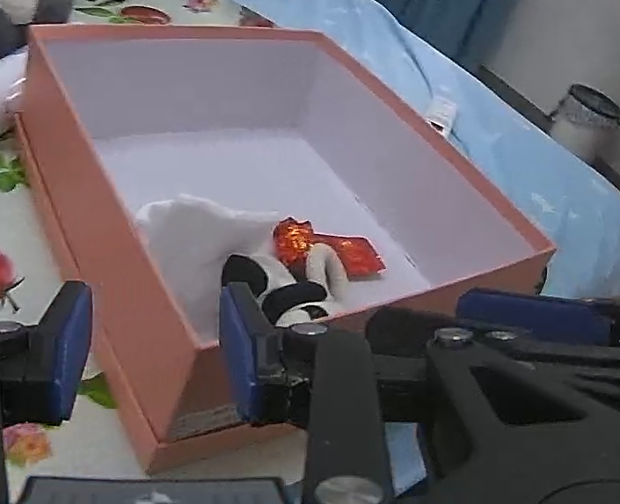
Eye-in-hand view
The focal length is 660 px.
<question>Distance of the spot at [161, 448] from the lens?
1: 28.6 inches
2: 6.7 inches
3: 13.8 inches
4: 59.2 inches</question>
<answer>3</answer>
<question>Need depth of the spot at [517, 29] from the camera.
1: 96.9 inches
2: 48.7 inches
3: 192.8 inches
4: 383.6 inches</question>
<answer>1</answer>
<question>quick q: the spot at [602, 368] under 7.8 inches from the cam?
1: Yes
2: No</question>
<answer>1</answer>
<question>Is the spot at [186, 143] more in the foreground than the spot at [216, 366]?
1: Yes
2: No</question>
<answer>2</answer>
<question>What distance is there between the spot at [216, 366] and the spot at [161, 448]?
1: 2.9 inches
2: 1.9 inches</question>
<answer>1</answer>
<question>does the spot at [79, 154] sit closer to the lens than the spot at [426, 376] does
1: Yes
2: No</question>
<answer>2</answer>
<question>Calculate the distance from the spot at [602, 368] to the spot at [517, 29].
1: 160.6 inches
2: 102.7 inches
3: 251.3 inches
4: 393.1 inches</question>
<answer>2</answer>
